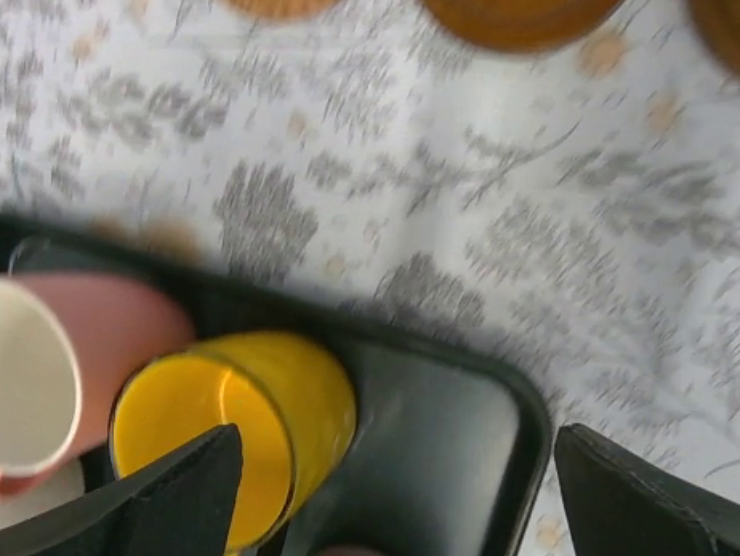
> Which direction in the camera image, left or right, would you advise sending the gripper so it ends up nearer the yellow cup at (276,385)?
left
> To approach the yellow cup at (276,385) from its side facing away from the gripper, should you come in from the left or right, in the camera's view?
left
